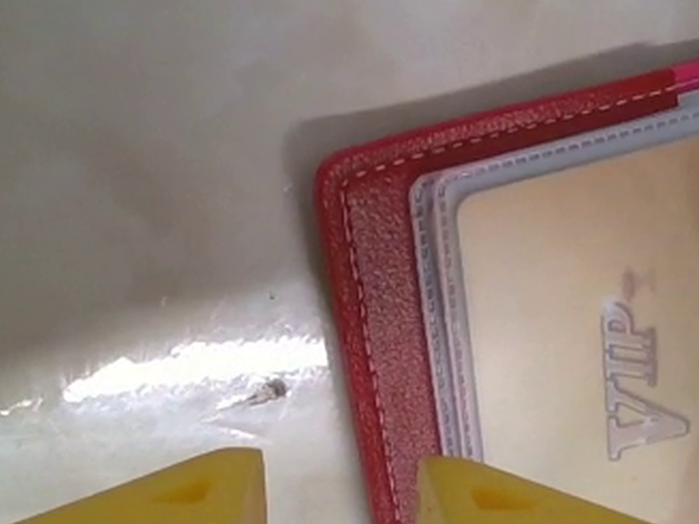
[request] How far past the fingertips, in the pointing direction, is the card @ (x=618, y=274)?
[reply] 4.7cm
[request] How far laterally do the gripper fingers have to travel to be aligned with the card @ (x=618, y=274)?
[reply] 4.4cm right
